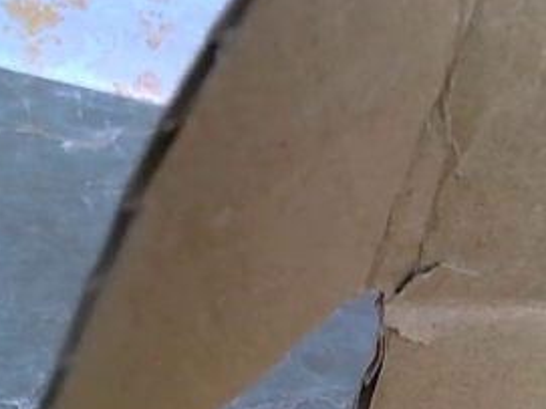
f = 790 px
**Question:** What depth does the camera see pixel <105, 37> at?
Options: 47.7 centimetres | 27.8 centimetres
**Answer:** 47.7 centimetres

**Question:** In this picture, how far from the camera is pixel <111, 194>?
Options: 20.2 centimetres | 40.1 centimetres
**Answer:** 40.1 centimetres

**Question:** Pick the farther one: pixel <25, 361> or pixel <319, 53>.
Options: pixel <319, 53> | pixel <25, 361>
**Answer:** pixel <25, 361>

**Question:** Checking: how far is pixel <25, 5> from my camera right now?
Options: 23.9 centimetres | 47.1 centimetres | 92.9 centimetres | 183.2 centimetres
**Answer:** 47.1 centimetres

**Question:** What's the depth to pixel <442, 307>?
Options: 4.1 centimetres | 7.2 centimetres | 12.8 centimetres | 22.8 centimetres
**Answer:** 7.2 centimetres

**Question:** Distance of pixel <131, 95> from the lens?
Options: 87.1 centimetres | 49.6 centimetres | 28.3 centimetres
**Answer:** 49.6 centimetres

